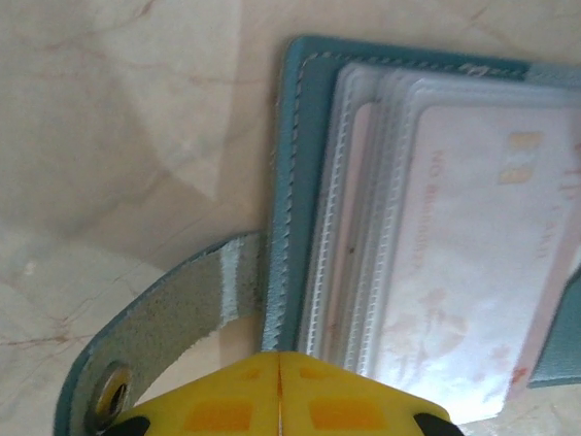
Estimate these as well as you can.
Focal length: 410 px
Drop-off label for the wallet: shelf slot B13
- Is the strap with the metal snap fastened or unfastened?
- The strap is unfastened.
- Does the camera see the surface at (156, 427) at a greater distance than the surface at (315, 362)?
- no
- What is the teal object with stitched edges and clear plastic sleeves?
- It is a card holder wallet.
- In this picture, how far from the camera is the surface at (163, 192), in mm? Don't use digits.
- eighty-three millimetres
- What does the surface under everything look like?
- It is a beige, marble-like surface with reddish-brown veins.
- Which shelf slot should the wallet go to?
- Slot B13
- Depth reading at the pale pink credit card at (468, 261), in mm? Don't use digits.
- ninety-seven millimetres
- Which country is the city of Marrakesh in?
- Marrakesh is in Morocco.
